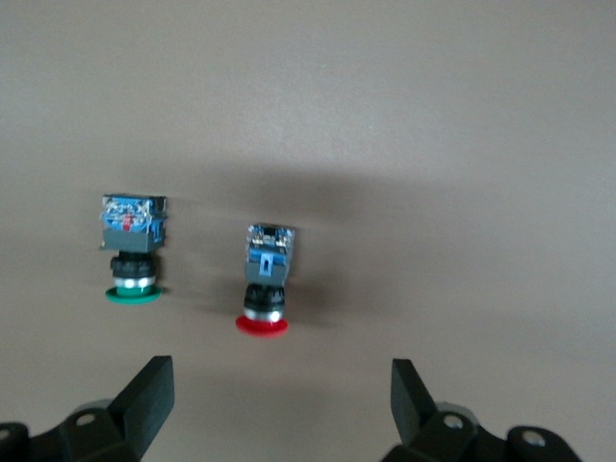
Between the point at [528, 24] and the point at [517, 295], the one closer to the camera is the point at [528, 24].
The point at [363, 149] and the point at [517, 295] sit about 17 centimeters from each other.
The depth of the point at [577, 243] is 28 centimeters.
The point at [362, 150] sits 27 centimeters from the camera.
In the real scene, the point at [451, 133] and the point at [577, 243] are separated by 13 centimeters, point to point.
From where the picture was taken, the point at [451, 133] is about 27 centimeters away.
